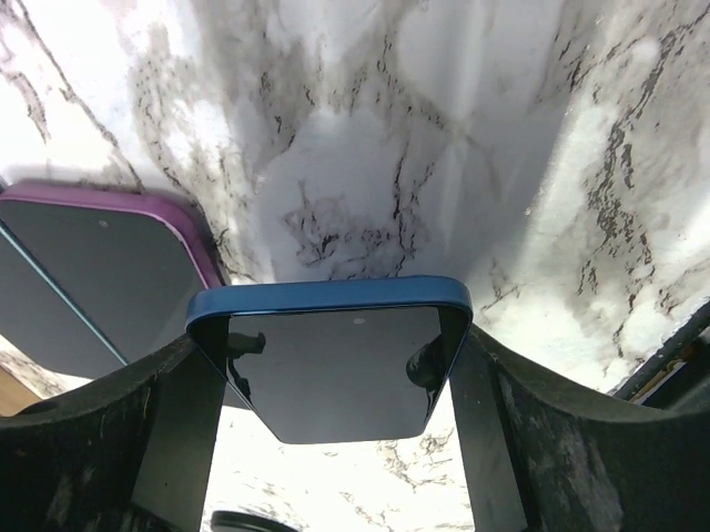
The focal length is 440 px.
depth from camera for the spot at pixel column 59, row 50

That's 11.0 cm.

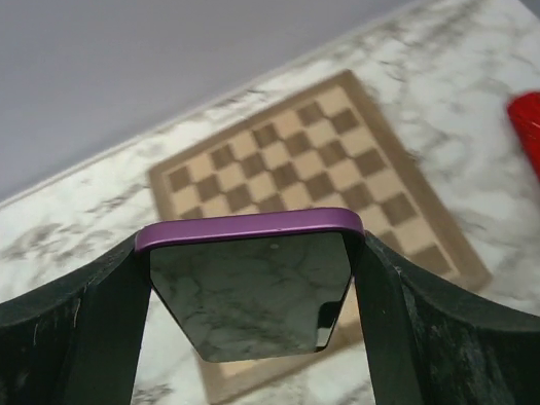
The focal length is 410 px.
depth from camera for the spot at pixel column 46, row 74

That's 45.6 cm.

